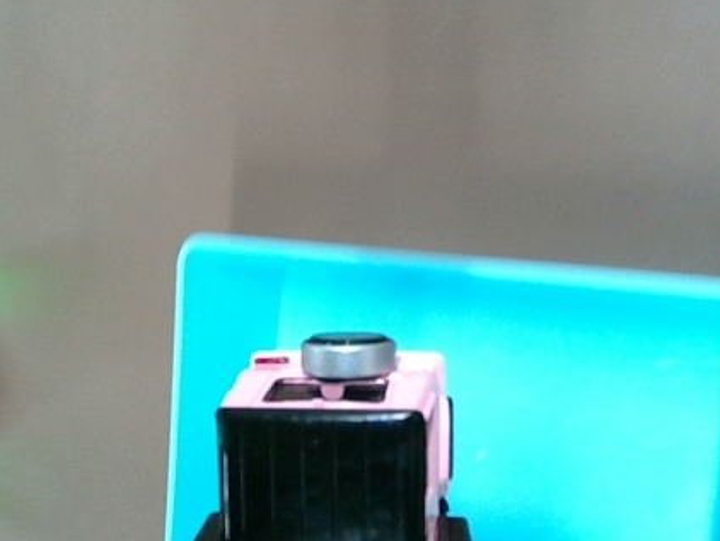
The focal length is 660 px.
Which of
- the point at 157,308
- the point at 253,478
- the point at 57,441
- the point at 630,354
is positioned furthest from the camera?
the point at 57,441

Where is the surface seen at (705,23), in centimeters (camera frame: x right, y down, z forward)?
(18.7, -13.4, 35.7)

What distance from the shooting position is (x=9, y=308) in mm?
556

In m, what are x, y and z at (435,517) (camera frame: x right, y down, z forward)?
(0.017, 0.056, 0.147)

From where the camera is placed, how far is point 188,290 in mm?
379

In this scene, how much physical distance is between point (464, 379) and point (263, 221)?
17.6 cm

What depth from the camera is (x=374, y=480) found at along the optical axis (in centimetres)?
13.3

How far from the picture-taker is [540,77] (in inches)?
15.37

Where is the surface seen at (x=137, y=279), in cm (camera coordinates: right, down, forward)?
(-16.8, 0.7, 50.5)

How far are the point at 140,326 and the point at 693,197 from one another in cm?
38.8

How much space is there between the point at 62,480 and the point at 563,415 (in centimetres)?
40.6

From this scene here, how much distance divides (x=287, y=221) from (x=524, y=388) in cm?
19.2

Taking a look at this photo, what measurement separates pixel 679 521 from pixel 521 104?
0.844ft

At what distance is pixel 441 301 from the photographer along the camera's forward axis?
408 mm

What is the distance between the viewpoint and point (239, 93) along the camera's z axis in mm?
468

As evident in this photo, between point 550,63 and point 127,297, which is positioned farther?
point 127,297

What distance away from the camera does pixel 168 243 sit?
49.4 cm

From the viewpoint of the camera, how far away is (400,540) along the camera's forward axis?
13.2 centimetres

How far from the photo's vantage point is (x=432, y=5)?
16.34 inches

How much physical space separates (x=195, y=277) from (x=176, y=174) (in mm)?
135

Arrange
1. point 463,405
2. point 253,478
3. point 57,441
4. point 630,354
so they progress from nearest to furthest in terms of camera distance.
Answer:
point 253,478
point 630,354
point 463,405
point 57,441

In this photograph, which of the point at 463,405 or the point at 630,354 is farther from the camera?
the point at 463,405

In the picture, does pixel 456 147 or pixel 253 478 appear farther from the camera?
pixel 456 147
